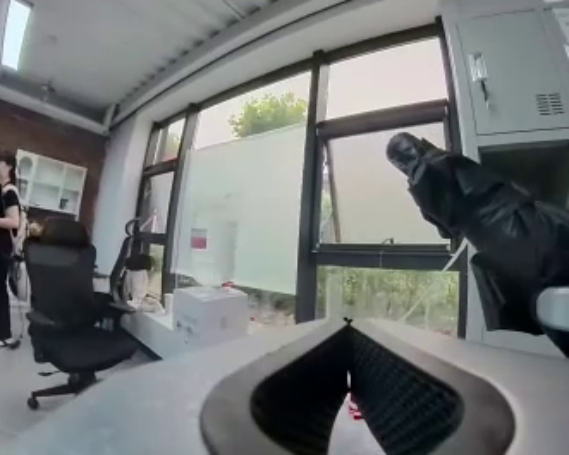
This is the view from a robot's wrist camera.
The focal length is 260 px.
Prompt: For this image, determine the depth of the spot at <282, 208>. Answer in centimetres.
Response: ~187.6 centimetres

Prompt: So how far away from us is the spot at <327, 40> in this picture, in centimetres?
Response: ~160.6 centimetres

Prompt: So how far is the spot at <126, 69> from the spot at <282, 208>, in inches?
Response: ~103.2 inches

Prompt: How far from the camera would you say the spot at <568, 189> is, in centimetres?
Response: ~42.7 centimetres

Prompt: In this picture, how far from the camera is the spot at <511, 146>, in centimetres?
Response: ~46.1 centimetres

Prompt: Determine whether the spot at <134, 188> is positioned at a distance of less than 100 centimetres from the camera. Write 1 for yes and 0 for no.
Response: 0

